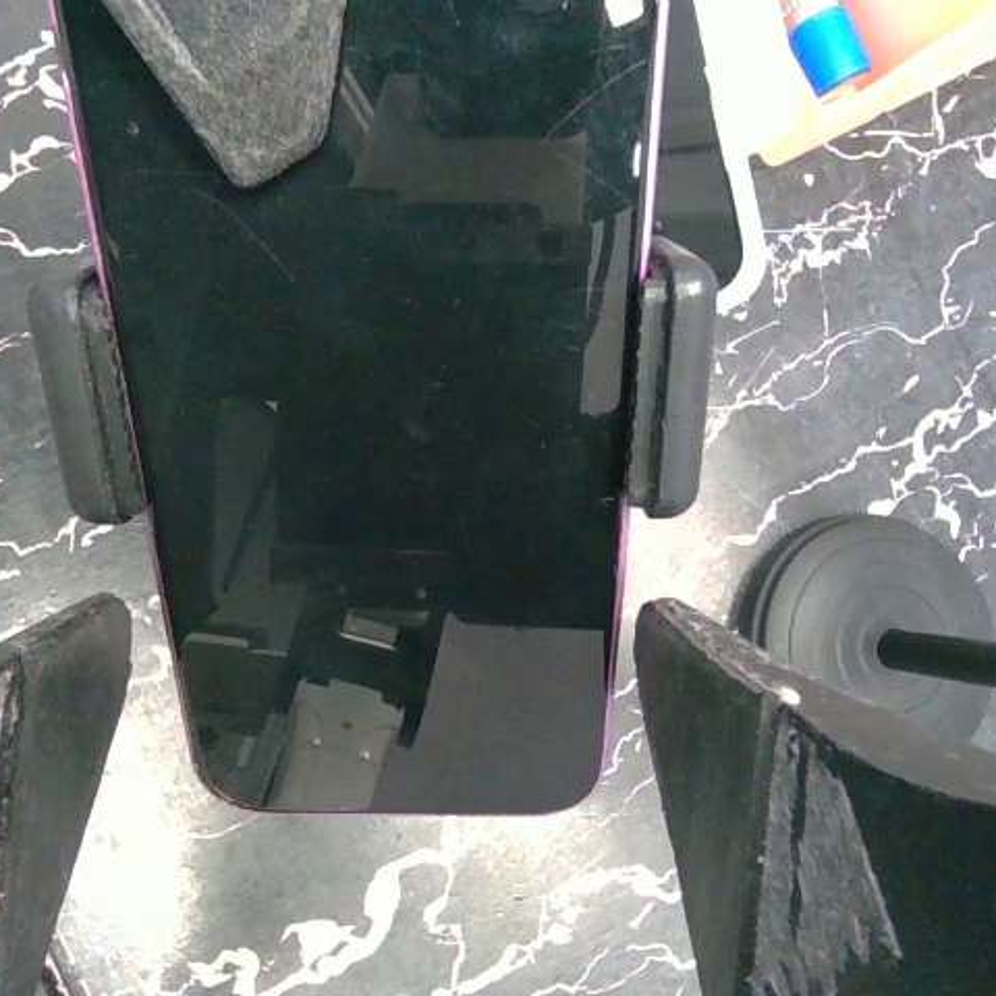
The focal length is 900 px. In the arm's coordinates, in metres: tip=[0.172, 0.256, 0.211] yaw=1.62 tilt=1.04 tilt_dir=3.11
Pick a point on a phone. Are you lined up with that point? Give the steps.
Phone: pixel (376, 306)
Spot straight below the gripper: (377, 613)
Offset right in the image ≈ -0.005 m
Offset up in the image ≈ 0.038 m
Image right, in the arm's axes = (cos(yaw), sin(yaw)) = (cos(1.62), sin(1.62)) = (-0.049, 0.999)
Image up, in the arm's axes = (-sin(yaw), cos(yaw)) = (-0.999, -0.049)
Move = offset right · image right + offset up · image up = -0.005 · (-0.049, 0.999) + 0.038 · (-0.999, -0.049) = (-0.038, -0.007) m
Goal = tip + move = (0.172, 0.256) + (-0.038, -0.007) = (0.134, 0.249) m
Distance to move = √((-0.038)² + (-0.007)²) = 0.039 m
Lined up (within 0.02 m)? 0.039 ≥ 0.02, so no
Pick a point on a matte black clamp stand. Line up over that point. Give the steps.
Matte black clamp stand: pixel (677, 301)
Spot straight below the gripper: (377, 613)
Offset right in the image ≈ 0.033 m
Offset up in the image ≈ 0.037 m
Image right, in the arm's axes = (cos(yaw), sin(yaw)) = (cos(1.62), sin(1.62)) = (-0.049, 0.999)
Image up, in the arm's axes = (-sin(yaw), cos(yaw)) = (-0.999, -0.049)
Move = offset right · image right + offset up · image up = 0.033 · (-0.049, 0.999) + 0.037 · (-0.999, -0.049) = (-0.039, 0.031) m
Goal = tip + move = (0.172, 0.256) + (-0.039, 0.031) = (0.133, 0.287) m
Distance to move = √((-0.039)² + 0.031²) = 0.050 m
Already lined up (within 0.02 m)? 0.050 ≥ 0.02, so no
